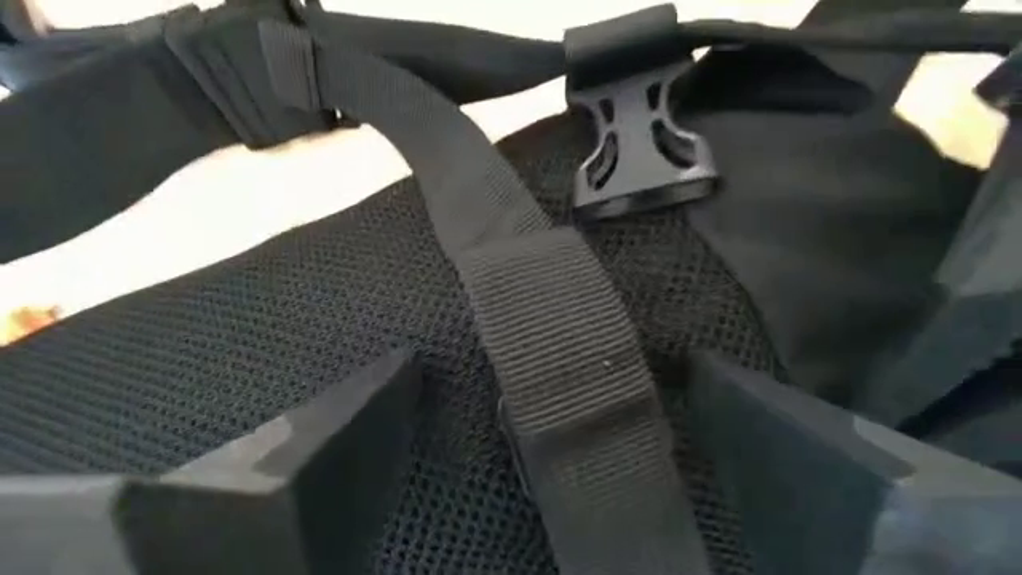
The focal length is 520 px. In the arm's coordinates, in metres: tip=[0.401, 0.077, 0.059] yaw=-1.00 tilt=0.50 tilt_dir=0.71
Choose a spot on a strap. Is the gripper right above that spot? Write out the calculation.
Strap: pixel (543, 304)
Where the gripper would land: (561, 377)
Gap right in the image ≈ -0.004 m
Gap up in the image ≈ 0.014 m
Image right, in the arm's axes = (cos(yaw), sin(yaw)) = (cos(-1.00), sin(-1.00)) = (0.540, -0.841)
Image up, in the arm's axes = (-sin(yaw), cos(yaw)) = (0.841, 0.540)
Move = gap right × image right + gap up × image up = -0.004 × (0.540, -0.841) + 0.014 × (0.841, 0.540) = (0.010, 0.011) m
New position = tip + move = (0.401, 0.077) + (0.010, 0.011) = (0.411, 0.088) m
Distance to move = √(0.010² + 0.011²) = 0.015 m
Lined up (within 0.02 m)? 0.015 < 0.02, so yes
